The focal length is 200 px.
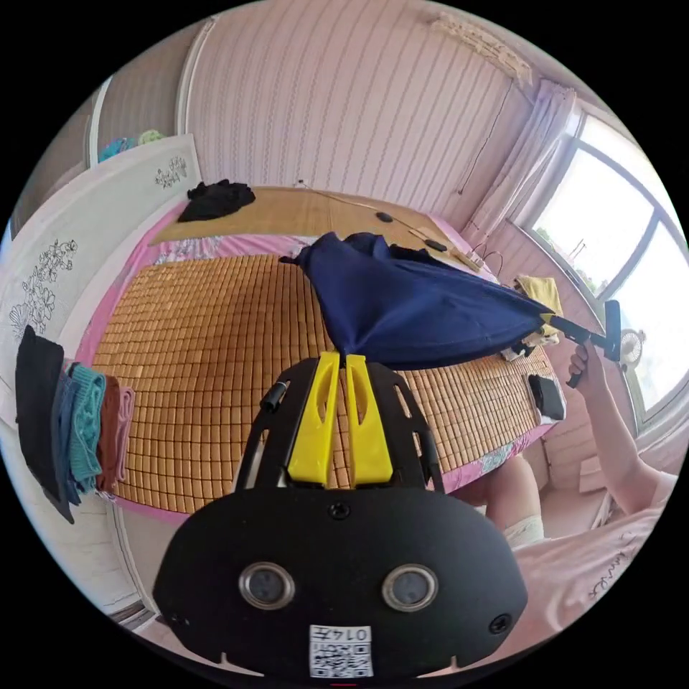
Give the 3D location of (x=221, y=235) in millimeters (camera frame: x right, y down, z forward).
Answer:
(-738, -662, 925)

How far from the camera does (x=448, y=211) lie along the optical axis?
2.001 meters

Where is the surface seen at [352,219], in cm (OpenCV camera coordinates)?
(3.0, -93.9, 127.7)

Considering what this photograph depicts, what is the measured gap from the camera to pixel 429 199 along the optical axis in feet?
6.142

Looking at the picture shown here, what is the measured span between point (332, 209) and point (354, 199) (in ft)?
1.302

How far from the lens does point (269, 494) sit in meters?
0.048

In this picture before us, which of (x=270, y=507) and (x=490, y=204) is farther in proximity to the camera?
(x=490, y=204)

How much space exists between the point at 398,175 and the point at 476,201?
1.120 metres

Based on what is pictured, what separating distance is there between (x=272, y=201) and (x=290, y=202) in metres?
0.150

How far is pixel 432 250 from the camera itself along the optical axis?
1.252m

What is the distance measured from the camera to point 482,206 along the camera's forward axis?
5.883ft

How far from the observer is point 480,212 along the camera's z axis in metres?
1.859

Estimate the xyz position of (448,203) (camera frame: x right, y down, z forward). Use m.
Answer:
(1.232, -1.797, 1.911)

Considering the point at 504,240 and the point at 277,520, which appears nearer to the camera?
the point at 277,520

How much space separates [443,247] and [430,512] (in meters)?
1.624

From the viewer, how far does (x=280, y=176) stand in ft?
4.337

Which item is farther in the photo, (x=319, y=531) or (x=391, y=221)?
(x=391, y=221)

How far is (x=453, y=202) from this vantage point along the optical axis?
1897mm

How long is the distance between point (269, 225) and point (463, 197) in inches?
92.19

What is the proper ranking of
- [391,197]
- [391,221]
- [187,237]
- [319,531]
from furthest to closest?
[391,197], [391,221], [187,237], [319,531]

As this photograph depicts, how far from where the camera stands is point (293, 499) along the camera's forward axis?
0.047 metres

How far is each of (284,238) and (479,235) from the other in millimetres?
2322

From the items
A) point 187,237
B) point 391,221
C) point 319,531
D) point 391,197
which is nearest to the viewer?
point 319,531
